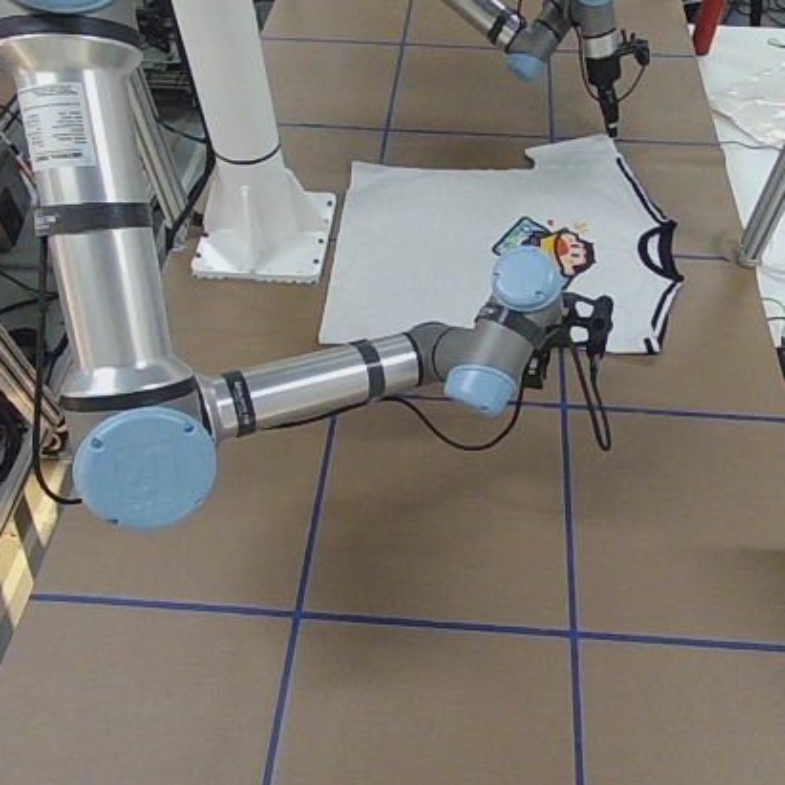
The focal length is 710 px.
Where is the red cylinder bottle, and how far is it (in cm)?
(715, 0), 199.8 cm
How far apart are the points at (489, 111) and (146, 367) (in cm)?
141.1
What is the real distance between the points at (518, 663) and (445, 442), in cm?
37.6
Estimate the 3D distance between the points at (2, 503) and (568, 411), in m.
1.59
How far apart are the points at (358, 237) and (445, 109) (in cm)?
52.9
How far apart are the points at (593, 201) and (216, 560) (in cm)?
108.3
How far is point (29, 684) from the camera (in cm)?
96.4
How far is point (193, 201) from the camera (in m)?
1.42
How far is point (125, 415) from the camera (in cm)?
59.3
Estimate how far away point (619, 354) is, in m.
1.30
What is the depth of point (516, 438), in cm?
119.8
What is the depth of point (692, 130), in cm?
171.3
